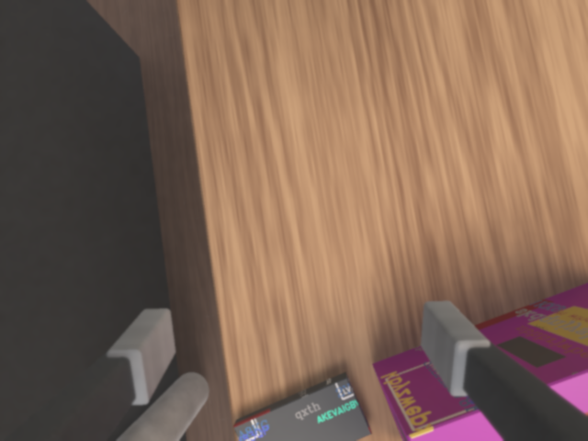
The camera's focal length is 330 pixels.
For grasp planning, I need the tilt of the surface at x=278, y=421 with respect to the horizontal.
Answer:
0°
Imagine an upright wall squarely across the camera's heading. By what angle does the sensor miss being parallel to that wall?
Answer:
85°
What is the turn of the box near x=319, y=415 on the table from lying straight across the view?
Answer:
24°
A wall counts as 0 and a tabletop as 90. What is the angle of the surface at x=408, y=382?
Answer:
0°
